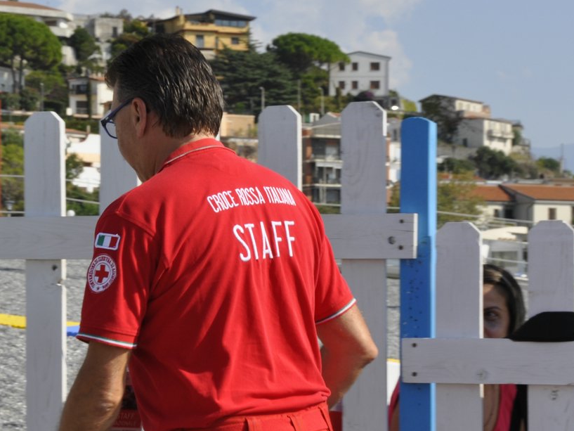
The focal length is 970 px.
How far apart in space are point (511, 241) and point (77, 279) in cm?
606

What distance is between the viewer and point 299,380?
6.76ft

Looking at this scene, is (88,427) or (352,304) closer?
(88,427)

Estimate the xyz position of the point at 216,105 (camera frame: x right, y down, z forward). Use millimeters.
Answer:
(-160, -247, 2183)

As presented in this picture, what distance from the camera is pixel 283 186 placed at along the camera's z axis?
2.19 m

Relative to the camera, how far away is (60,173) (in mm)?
2895

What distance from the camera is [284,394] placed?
2.02 meters

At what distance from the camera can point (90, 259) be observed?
2716 mm

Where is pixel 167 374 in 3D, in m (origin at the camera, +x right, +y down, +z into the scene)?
(-0.24, 0.33, 1.96)

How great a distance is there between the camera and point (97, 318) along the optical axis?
1889 millimetres

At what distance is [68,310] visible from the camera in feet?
35.1

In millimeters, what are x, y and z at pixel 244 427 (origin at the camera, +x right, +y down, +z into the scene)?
(-84, 426, 1934)

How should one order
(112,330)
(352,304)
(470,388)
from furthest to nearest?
(470,388) → (352,304) → (112,330)

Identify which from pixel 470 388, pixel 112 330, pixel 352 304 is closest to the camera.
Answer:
pixel 112 330

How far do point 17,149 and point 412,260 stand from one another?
2510 inches

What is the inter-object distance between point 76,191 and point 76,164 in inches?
176

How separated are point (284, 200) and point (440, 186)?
7279cm

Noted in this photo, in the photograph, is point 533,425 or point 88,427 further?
point 533,425

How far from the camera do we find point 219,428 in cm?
192

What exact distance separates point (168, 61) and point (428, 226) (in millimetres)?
1046

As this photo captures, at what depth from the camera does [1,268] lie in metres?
13.5

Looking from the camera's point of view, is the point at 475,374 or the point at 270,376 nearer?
the point at 270,376

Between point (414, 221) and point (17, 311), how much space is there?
25.7 ft
